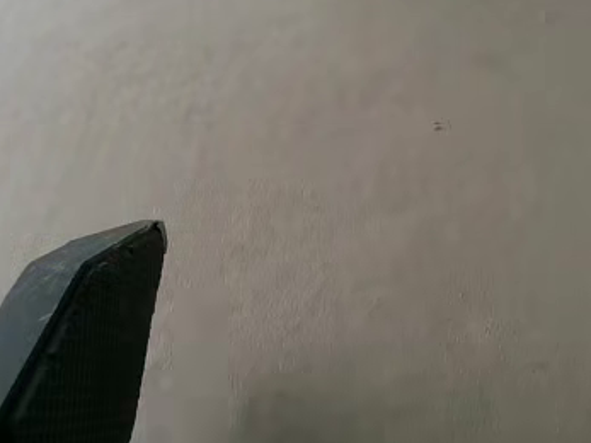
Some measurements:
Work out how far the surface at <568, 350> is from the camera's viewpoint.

approx. 4.6 inches

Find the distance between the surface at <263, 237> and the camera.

approx. 5.3 inches

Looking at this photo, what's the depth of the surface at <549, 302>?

approx. 4.8 inches

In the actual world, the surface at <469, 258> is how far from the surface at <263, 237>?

approx. 1.6 inches

